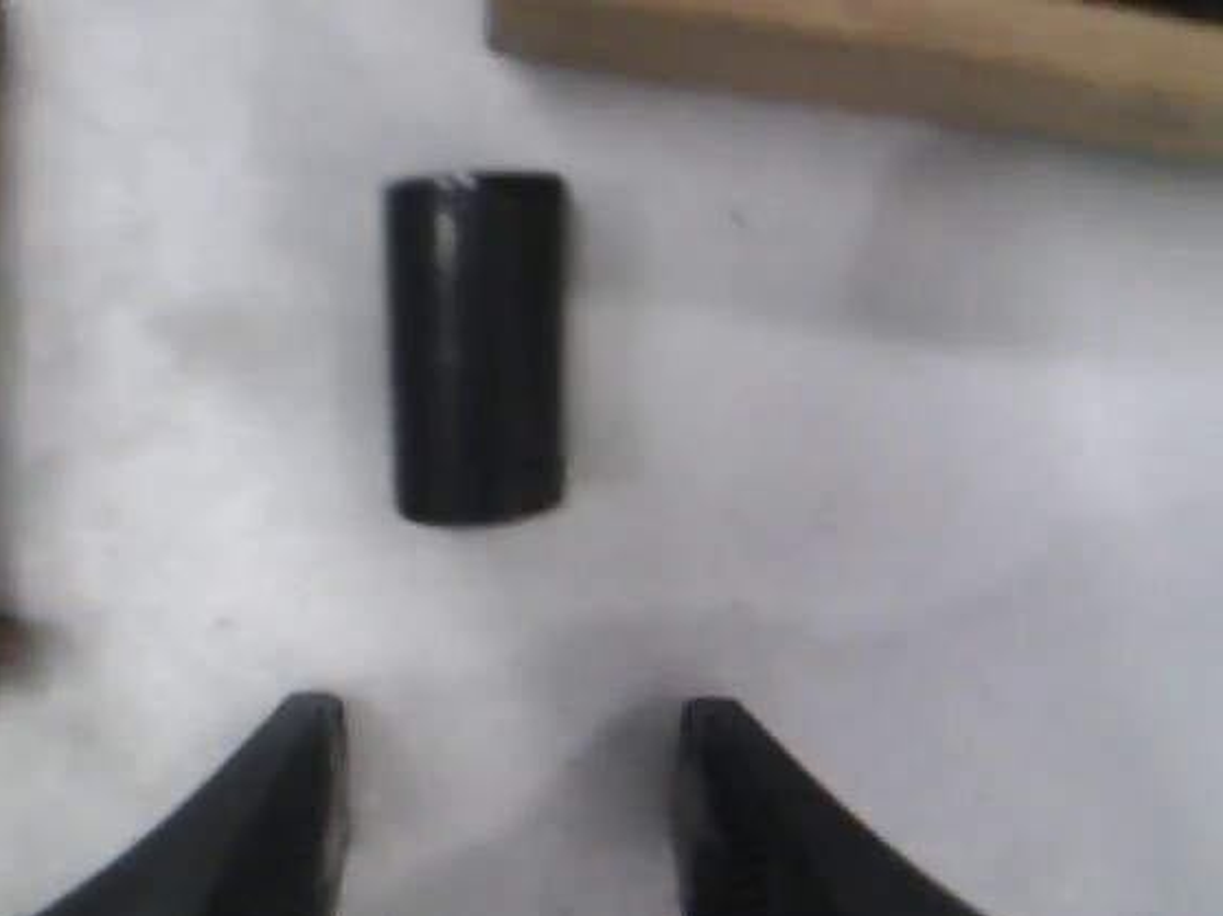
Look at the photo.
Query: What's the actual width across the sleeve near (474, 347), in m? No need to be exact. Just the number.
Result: 0.02
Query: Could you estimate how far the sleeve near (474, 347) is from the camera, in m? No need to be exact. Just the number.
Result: 0.10
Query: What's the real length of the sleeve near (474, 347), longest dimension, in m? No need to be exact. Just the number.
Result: 0.03
